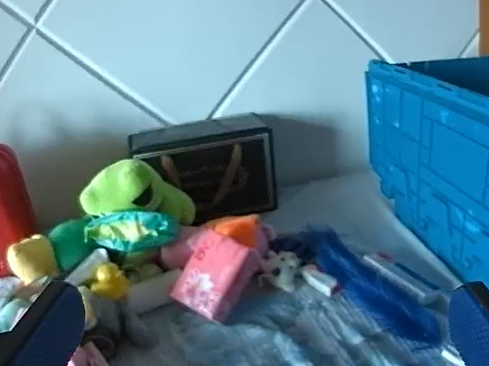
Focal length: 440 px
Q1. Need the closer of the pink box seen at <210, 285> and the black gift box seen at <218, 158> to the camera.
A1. the pink box

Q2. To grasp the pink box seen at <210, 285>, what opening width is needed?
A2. 3.5 inches

